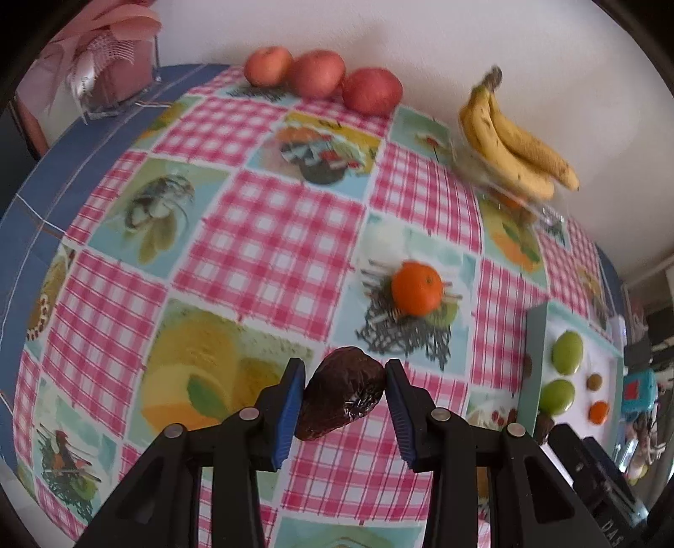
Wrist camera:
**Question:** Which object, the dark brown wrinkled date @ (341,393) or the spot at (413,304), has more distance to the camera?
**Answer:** the spot at (413,304)

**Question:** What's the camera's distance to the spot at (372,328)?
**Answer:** 186 millimeters

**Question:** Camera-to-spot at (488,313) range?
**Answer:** 216 millimeters

